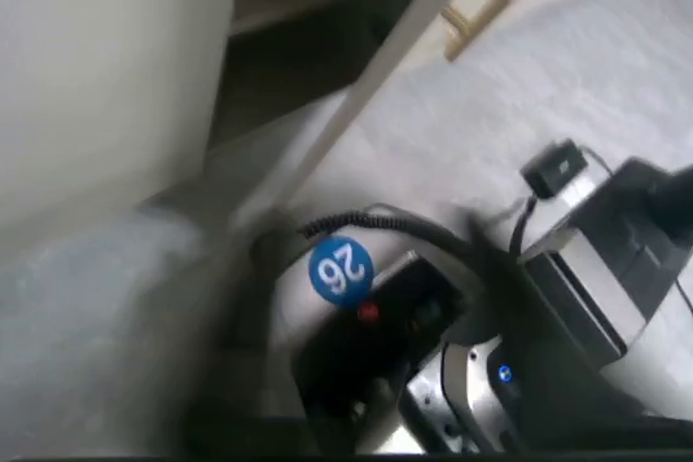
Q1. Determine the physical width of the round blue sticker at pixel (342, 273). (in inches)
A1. 3.8 in

